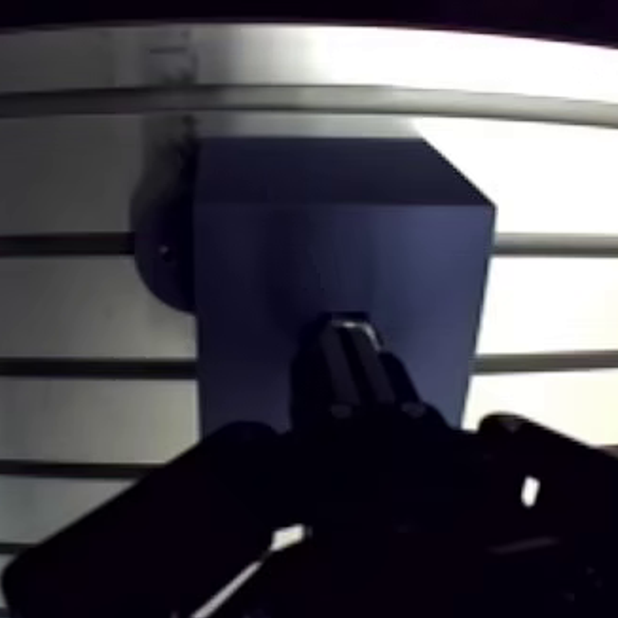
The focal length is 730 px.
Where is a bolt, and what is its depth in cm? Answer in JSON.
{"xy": [344, 351], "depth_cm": 16.3}
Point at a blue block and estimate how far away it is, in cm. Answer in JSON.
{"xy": [268, 237], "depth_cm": 17.1}
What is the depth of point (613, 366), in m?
0.270
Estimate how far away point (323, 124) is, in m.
0.229
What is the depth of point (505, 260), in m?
0.248
